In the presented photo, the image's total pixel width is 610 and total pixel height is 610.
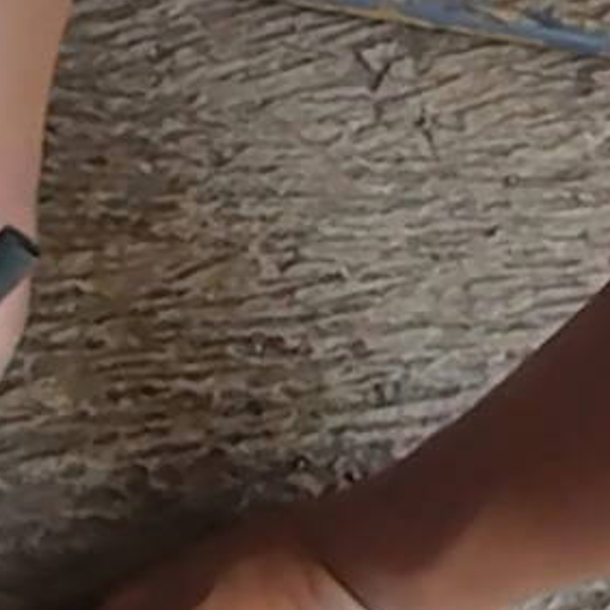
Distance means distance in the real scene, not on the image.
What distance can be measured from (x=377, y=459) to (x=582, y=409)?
131 mm

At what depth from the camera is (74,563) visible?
399mm

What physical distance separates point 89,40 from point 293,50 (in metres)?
0.07

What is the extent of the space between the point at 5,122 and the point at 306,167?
10.7cm

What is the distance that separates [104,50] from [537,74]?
15.5cm

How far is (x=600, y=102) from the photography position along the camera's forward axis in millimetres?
420

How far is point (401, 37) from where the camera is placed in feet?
1.40

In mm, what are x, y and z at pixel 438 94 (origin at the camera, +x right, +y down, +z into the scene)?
(47, -75, 422)

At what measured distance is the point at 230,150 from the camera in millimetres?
422

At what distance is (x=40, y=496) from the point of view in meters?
0.41

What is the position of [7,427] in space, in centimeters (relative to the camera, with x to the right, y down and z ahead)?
(-9.8, 4.0, 41.0)

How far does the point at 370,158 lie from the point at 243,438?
10.4 cm

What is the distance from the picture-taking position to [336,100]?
0.42 m

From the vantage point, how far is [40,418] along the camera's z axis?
410mm

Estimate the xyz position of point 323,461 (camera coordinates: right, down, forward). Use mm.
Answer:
(6, 50, 405)

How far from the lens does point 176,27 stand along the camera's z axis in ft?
1.41

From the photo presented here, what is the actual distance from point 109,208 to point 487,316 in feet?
0.44

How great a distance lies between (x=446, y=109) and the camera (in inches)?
16.58
